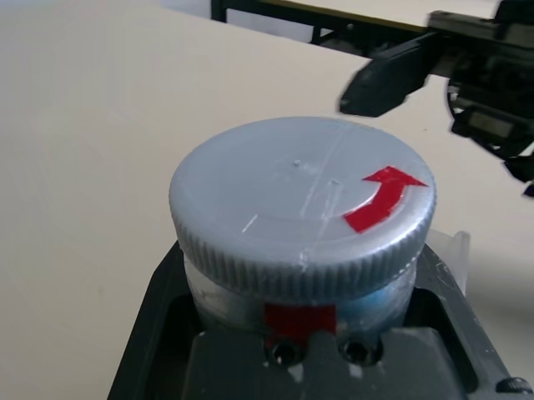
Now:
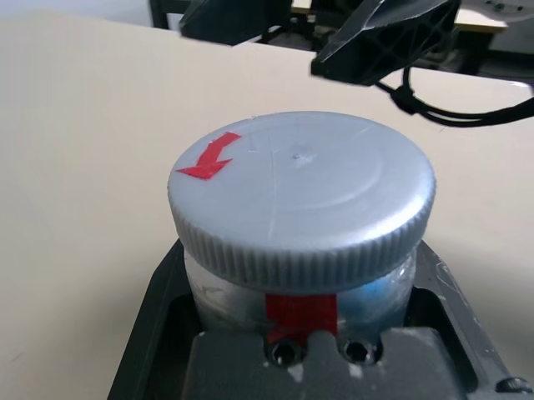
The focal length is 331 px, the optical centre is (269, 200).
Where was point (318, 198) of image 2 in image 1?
moved
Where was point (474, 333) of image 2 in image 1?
on the gripper
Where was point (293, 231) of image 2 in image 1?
moved
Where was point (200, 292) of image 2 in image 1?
on the gripper
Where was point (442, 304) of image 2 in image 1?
on the gripper
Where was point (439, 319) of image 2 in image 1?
on the gripper
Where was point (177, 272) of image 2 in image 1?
on the gripper
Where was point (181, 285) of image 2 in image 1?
on the gripper
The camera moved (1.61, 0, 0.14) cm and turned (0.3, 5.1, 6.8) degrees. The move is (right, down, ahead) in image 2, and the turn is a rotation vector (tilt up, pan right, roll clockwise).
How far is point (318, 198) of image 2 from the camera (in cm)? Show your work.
In image 1: it moved, so can't triangulate
Estimated depth ≈ 6.7 cm
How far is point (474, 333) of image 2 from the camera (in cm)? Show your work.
In image 1: it moves with the camera, so can't triangulate
Estimated depth ≈ 6.8 cm
